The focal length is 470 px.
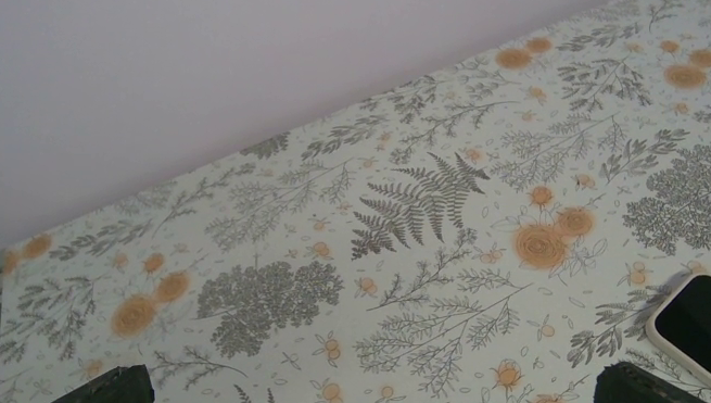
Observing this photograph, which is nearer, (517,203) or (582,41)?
(517,203)

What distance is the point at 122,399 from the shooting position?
84 mm

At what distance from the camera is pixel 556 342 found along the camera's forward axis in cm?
34.6

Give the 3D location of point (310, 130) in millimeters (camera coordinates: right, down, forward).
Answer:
(-50, -79, 536)

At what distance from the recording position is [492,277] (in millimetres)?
389

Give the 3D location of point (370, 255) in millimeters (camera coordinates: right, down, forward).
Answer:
(14, 49, 420)

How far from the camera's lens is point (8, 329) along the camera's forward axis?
429mm

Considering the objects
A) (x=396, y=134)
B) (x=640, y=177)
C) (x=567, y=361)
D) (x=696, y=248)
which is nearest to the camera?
(x=567, y=361)

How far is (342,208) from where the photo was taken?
46.0 cm

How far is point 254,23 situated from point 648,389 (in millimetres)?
457

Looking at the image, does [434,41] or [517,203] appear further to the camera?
[434,41]

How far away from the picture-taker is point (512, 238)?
409mm

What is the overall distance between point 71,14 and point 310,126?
24.5cm

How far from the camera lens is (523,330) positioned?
1.169 feet

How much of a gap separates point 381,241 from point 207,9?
26.2 cm

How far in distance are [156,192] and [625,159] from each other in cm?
47.9

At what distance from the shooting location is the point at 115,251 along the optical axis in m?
0.468

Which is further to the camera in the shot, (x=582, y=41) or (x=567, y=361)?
(x=582, y=41)

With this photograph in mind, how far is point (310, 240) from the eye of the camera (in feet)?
1.445

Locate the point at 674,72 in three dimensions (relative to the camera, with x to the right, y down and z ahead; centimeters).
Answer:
(34.8, -14.1, 50.8)

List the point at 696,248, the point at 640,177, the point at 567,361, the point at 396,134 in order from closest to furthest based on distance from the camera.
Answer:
1. the point at 567,361
2. the point at 696,248
3. the point at 640,177
4. the point at 396,134

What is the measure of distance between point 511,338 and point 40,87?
452 millimetres

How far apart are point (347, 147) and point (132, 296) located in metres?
0.258
